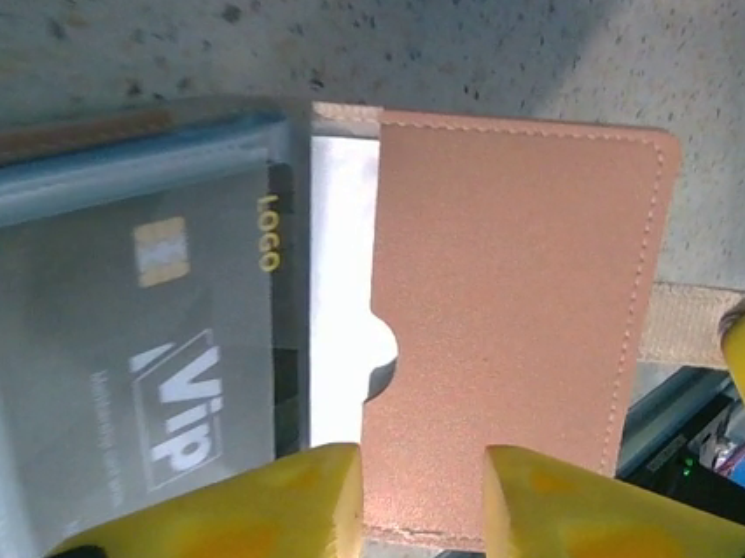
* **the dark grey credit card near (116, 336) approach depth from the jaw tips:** 2.3 centimetres
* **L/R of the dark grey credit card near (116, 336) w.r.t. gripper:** left
